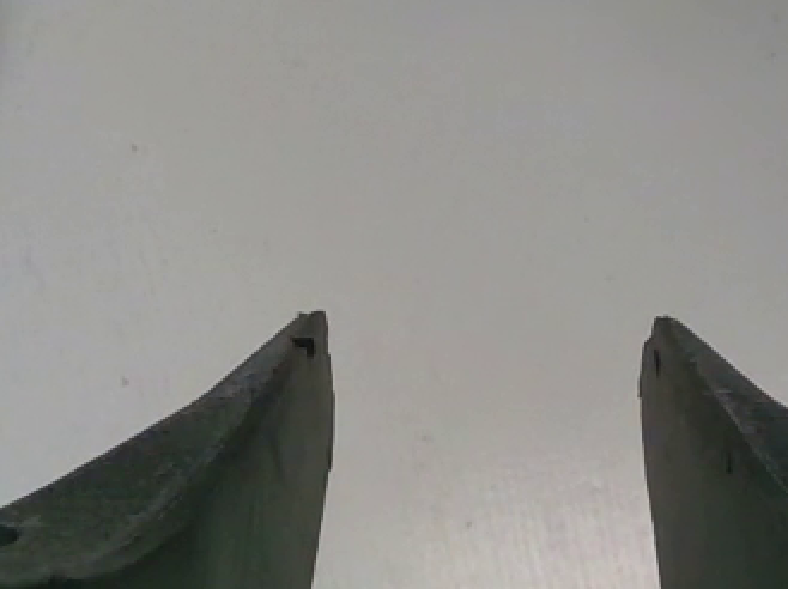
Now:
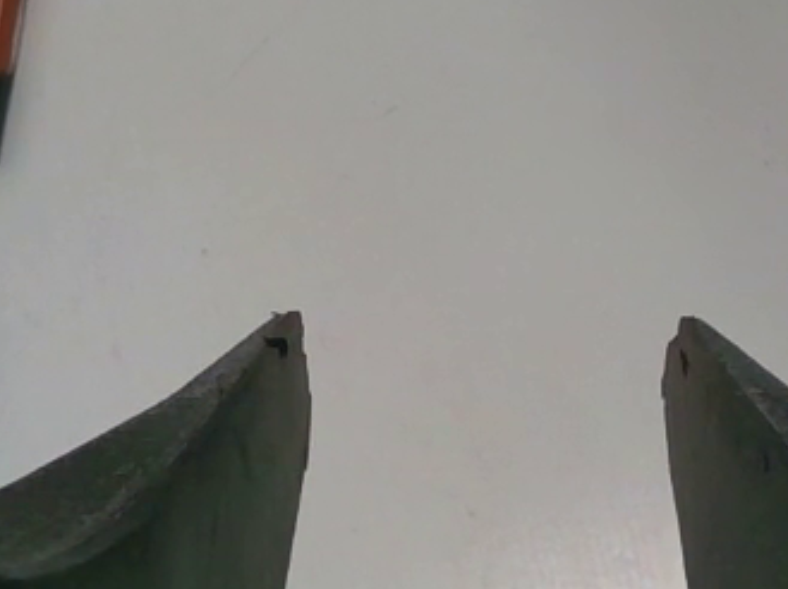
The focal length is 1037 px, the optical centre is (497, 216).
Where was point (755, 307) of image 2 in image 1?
[754, 218]
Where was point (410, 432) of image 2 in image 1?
[362, 347]
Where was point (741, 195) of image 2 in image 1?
[747, 95]
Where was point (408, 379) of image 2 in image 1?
[363, 290]
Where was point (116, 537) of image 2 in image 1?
on the gripper
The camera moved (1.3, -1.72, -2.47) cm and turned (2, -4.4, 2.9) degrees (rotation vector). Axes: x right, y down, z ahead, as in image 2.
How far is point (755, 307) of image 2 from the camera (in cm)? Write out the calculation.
Match in image 1: (754, 218)
Lens distortion: small
With the camera's turn undone = (754, 218) rotated by (-2, 4.4, -2.9) degrees = (841, 239)
Shift in x = 841 - 755 = 86 px
Pixels from centre = 841 - 497 = 344 px
Depth = (focal length * move right - pixels from centre * move ahead) / shift = (1037 * 1.3 - 344 * (-2.47)) / 86 = (1348.1 - (-849.68)) / 86 = 2197.78 / 86 = 25.6 cm
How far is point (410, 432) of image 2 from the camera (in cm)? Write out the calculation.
Match in image 1: (362, 347)
Lens distortion: small
With the camera's turn undone = (362, 347) rotated by (-2, 4.4, -2.9) degrees = (450, 388)
Shift in y = 388 - 432 = -44 px
Pixels from centre = 388 - 216 = 172 px
Depth = (focal length * move down - pixels from centre * move ahead) / shift = (1037 * (-1.72) - 172 * (-2.47)) / (-44) = (-1783.64 - (-424.84)) / (-44) = -1358.8 / (-44) = 30.9 cm
